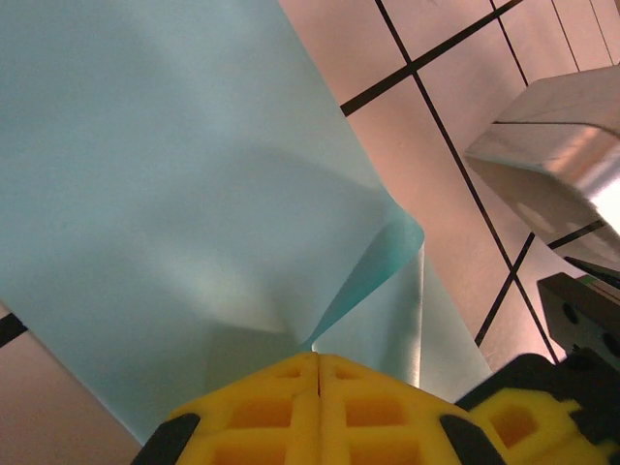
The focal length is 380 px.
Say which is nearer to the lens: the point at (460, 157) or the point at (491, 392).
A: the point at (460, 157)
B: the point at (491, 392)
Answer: B
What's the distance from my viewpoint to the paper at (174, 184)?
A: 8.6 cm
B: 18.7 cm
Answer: A
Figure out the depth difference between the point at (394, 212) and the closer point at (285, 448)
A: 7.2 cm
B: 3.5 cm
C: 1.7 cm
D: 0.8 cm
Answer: A
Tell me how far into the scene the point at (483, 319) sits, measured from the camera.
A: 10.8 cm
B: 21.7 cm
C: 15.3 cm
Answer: C
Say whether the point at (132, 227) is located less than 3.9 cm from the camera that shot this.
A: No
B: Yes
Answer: A
